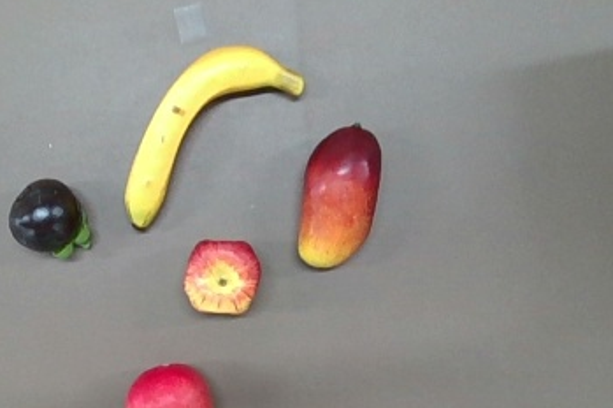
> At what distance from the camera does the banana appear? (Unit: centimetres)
56.6 cm
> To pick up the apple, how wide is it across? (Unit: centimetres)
6.1 cm
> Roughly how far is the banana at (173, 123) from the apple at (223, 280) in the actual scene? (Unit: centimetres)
13.7 cm
